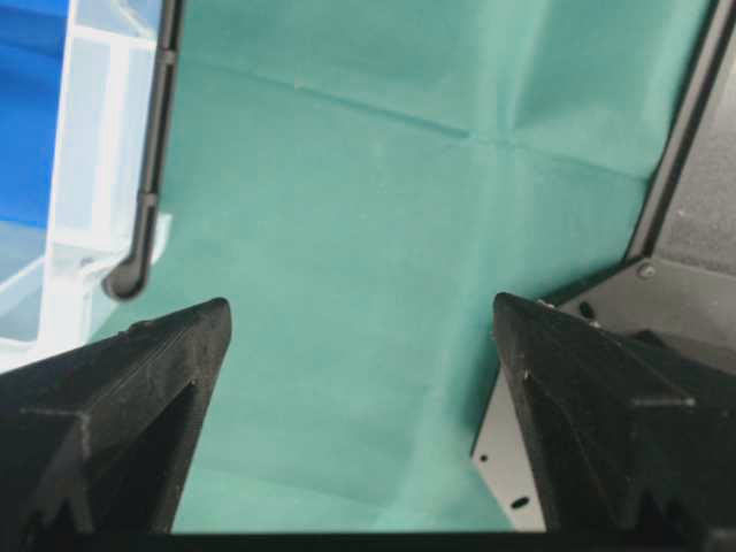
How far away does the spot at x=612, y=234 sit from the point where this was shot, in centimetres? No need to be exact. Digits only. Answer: 43
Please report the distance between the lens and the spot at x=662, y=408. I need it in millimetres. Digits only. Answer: 91
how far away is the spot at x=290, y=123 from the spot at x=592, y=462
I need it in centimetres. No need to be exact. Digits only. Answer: 32
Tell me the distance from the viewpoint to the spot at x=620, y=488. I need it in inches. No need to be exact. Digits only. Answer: 4
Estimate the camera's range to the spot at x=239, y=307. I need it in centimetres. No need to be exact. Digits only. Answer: 44
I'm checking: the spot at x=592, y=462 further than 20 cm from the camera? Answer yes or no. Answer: No
